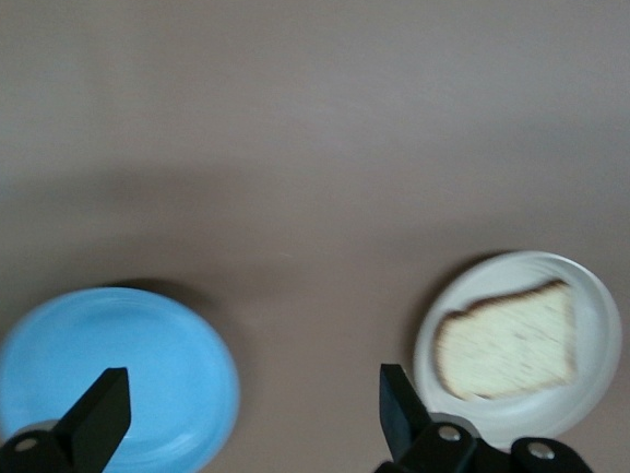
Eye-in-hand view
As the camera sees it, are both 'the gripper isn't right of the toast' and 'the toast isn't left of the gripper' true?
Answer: yes
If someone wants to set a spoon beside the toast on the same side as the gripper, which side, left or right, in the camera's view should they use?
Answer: left
